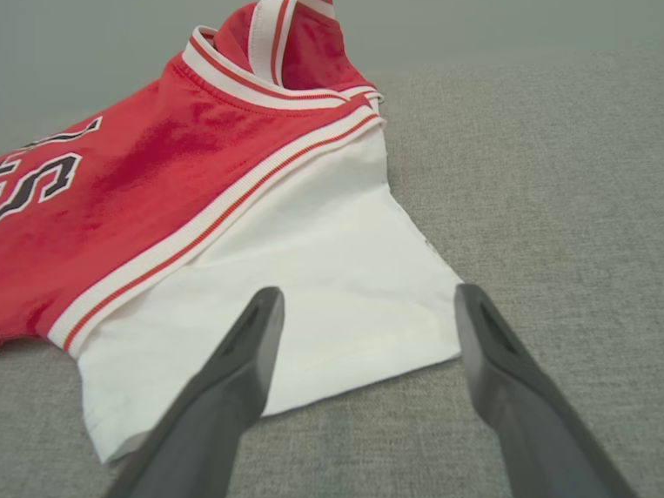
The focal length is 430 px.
The z-distance from the camera to the spot at pixel (x=606, y=93) is 25 cm.
Seen from the camera, the spot at pixel (x=48, y=33) lies at a depth of 68 cm.
From the viewpoint of this photo, the spot at pixel (x=171, y=425) is 7 cm away.
The spot at pixel (x=48, y=33) lies at a distance from the spot at pixel (x=171, y=425) of about 82 cm.
